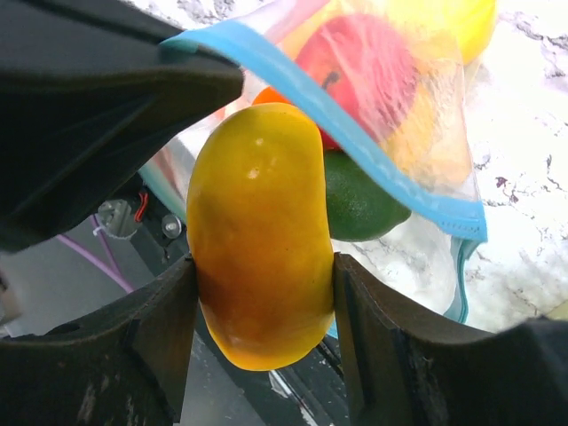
If a sideways scanning beam hits the red apple after the yellow-orange fruit at <258, 223>, is it travelling toward the right or left?
right
If the photo were a map with north at the top, would the yellow-orange fruit at <258, 223> be north of the red apple?
no
Someone named the side of the red apple that the yellow-orange fruit at <258, 223> is on and got it right. Which side did they name, left or right?
left
